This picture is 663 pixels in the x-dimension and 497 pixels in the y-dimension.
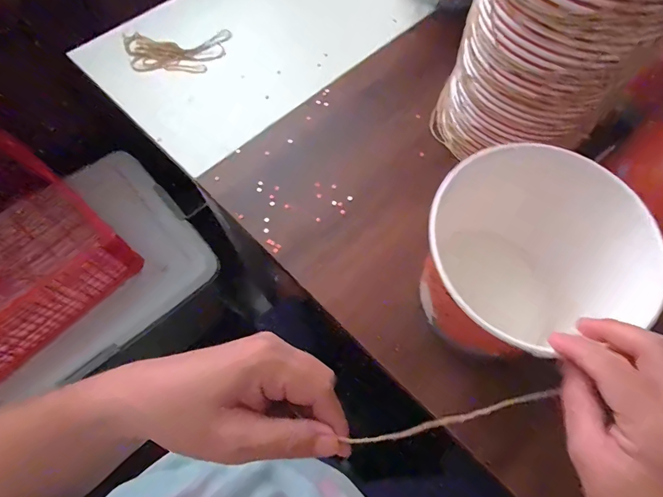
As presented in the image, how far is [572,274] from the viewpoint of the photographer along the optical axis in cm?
28.3

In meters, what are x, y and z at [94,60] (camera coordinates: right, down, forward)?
(-0.337, -0.269, 0.577)

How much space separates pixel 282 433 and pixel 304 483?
0.790 feet

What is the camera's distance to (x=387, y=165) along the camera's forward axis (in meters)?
0.462

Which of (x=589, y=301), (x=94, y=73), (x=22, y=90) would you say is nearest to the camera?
(x=589, y=301)

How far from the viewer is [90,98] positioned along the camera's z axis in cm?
45.7

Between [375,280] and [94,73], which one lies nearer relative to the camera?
[375,280]

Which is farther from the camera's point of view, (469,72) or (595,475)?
(469,72)

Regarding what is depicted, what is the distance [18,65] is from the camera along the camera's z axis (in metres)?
0.347

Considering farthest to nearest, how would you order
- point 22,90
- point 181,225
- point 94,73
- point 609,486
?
point 181,225
point 94,73
point 22,90
point 609,486

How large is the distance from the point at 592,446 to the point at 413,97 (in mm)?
424

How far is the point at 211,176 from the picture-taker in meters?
0.463

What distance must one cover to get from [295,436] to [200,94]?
445 millimetres

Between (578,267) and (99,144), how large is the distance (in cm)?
56.2

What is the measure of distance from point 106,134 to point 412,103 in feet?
1.302

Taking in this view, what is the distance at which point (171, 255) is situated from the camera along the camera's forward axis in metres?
0.779

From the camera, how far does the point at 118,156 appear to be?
0.561 meters

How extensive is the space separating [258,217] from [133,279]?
447mm

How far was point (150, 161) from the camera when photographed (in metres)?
0.612

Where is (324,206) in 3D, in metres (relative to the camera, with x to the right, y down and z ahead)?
(-0.006, -0.048, 0.439)

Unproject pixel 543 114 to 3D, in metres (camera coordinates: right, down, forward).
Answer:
(0.202, -0.127, 0.353)

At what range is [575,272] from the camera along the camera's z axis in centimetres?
28.2

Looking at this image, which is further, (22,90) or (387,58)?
(387,58)
